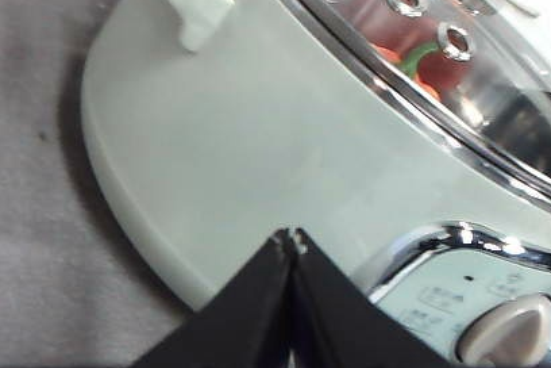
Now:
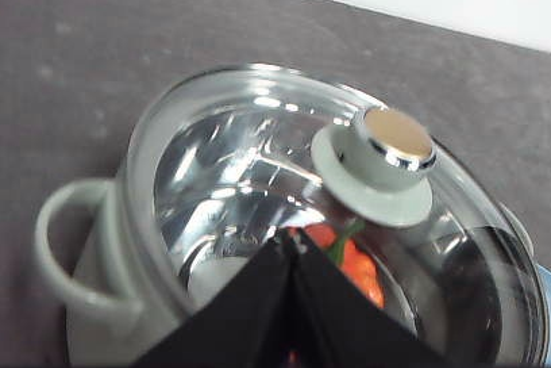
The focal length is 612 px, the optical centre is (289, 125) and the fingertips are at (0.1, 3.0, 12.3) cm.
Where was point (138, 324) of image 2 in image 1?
[223, 24]
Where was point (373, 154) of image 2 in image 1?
out of view
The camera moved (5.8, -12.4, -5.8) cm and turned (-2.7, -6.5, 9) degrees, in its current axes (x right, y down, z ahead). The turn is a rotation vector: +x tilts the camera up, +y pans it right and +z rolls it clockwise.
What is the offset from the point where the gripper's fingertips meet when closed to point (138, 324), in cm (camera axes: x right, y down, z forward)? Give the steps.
Same point in image 1: (223, 24)
Lens distortion: small
Corrected for the turn = (223, 24) rotated by (2.7, 6.5, -9) degrees = (275, 1)
Disparity in y = 1 - 324 = -323 px
Pixels from centre = 1 - 125 = -124 px
Depth = (focal length * move down - pixels from centre * move ahead) / disparity = (612 * (-12.4) - (-124) * (-5.8)) / (-323) = (-7588.8 - 719.2) / (-323) = -8308 / (-323) = 25.7 cm
Right of the camera = (x - centre x) * depth / focal length = (138 - 289) * 25.7 / 612 = -6.3 cm
Down from the camera = (y - centre y) * depth / focal length = (324 - 125) * 25.7 / 612 = 8.4 cm
From the fingertips = (right, down, depth) - fingertips = (-6.3, 8.4, 25.7) - (0.1, 3.0, 12.3) = (-6.4, 5.4, 13.4) cm
If I closed now, would that point be between the fingertips? no
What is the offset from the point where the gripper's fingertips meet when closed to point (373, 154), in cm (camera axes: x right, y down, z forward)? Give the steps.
Same point in image 1: out of view, so can't triangulate
Depth ≈ 28.6 cm
Right of the camera = (x - centre x) * depth / focal length = (373 - 289) * 28.6 / 612 = 3.9 cm
Down from the camera = (y - centre y) * depth / focal length = (154 - 125) * 28.6 / 612 = 1.4 cm
From the fingertips = (right, down, depth) - fingertips = (3.9, 1.4, 28.6) - (0.1, 3.0, 12.3) = (3.8, -1.6, 16.3) cm
If I closed now, would that point be between the fingertips? no
